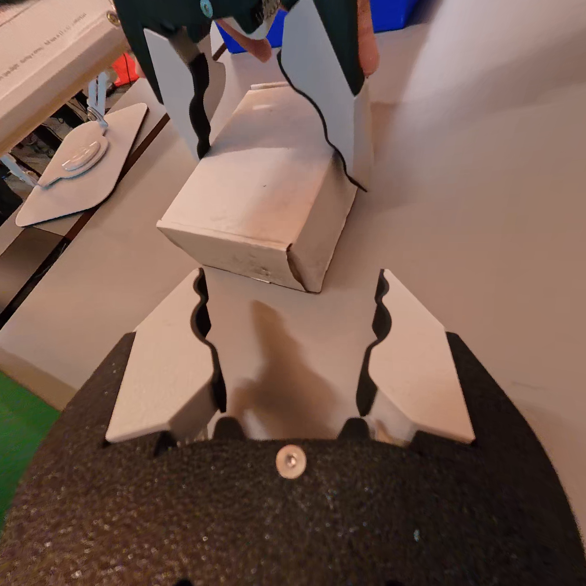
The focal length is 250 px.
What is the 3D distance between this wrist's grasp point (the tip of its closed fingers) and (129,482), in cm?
12.0

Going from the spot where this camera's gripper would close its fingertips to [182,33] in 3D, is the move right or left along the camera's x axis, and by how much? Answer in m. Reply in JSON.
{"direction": "left", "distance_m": 0.060}

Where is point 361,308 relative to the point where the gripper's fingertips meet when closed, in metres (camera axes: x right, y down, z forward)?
(0.045, 0.025, 0.009)

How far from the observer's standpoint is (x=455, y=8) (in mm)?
276

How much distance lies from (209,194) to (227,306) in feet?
0.27

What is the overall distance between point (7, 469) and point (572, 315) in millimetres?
373

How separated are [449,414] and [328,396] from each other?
0.09 metres

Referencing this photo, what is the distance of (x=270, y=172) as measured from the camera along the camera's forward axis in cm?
16.1

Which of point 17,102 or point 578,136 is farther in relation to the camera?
point 17,102

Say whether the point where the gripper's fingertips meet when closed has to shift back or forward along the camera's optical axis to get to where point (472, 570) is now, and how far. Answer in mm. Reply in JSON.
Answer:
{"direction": "back", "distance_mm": 115}

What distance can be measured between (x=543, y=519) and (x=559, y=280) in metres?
0.14

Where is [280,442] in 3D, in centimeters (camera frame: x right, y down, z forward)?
(-0.3, 3.2, 5.3)

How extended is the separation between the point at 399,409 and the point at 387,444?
14 millimetres

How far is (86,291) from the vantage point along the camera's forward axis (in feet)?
0.80

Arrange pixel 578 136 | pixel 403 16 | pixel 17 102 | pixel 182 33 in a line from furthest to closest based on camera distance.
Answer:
pixel 403 16
pixel 17 102
pixel 578 136
pixel 182 33

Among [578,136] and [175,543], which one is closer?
[175,543]

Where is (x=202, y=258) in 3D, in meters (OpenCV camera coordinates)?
(-0.072, -0.027, 0.197)

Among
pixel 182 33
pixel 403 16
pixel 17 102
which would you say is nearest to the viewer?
pixel 182 33

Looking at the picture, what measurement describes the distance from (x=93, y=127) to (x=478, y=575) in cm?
59.3

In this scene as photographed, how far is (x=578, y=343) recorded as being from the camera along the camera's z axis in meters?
0.12

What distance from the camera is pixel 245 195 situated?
0.16 metres

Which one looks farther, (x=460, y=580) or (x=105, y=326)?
(x=105, y=326)

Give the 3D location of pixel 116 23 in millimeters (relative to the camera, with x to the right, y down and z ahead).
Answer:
(-180, -275, 251)

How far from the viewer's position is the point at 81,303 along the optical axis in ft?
0.78

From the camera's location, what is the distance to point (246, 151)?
0.580ft

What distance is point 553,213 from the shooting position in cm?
15.3

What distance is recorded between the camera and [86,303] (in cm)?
23.5
